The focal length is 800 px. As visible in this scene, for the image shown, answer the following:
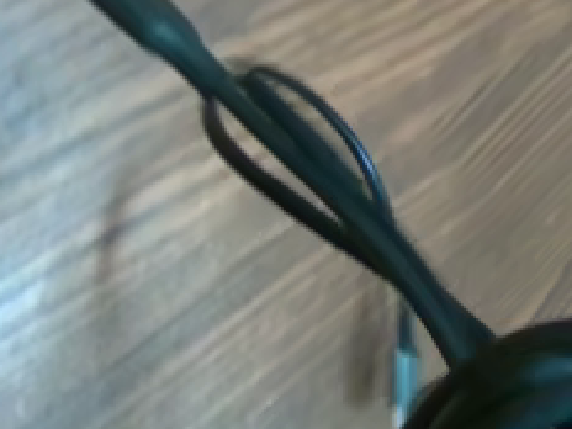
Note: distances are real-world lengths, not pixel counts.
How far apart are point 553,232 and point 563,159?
0.037 m

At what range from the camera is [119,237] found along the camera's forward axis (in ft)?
0.884

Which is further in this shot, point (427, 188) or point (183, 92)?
point (427, 188)

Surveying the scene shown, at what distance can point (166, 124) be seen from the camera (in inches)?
11.07

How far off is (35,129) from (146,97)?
3.7 cm

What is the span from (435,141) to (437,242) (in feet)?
0.140

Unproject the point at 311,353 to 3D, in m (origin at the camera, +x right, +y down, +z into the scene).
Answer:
(0.010, 0.050, 0.293)

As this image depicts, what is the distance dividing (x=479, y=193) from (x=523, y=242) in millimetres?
32

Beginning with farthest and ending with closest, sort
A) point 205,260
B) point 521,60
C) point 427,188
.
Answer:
point 521,60, point 427,188, point 205,260

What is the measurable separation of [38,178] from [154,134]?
4.0cm

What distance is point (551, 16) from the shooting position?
37.3 centimetres

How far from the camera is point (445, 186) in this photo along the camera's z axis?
329 millimetres

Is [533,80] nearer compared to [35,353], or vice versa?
[35,353]

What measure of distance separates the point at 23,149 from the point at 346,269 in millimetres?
119

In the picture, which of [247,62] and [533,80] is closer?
[247,62]

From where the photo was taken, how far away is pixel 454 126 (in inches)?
13.25

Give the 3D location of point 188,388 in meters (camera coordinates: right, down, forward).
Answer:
(-0.031, 0.057, 0.272)

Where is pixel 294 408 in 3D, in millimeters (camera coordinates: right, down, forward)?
(4, 69, 287)

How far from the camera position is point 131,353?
26.6cm

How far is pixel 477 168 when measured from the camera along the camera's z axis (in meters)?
0.339

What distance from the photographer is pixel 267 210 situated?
29.3 centimetres

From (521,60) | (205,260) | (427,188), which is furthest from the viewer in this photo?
(521,60)

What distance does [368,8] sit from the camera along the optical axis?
1.067 feet
